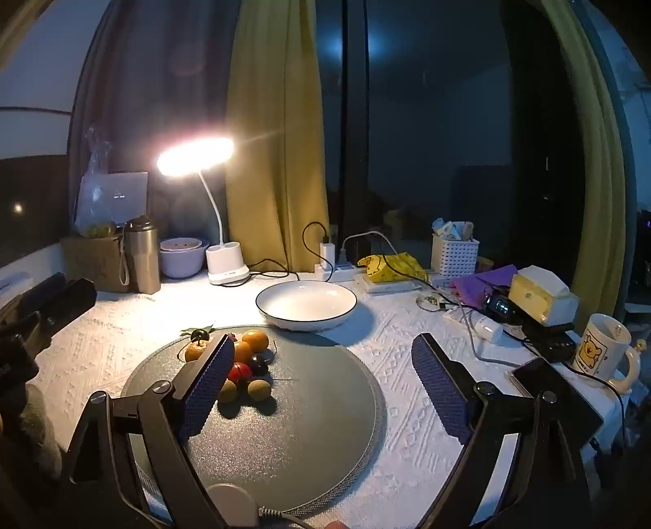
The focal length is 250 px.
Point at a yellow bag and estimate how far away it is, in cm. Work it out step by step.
Position in the image: (378, 272)
Edge pixels: (391, 255), (393, 281)
Apparent span = sqrt((393 - 391)^2 + (281 - 255)^2) = 26 px
Real span ≈ 5.9 cm
Depth = focal length * real span / apparent span = 250 * 5.9 / 26 = 56.7 cm
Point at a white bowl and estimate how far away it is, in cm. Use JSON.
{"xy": [295, 305], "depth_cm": 46.1}
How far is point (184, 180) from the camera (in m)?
0.590
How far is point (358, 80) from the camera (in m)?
0.546
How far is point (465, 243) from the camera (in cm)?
50.6
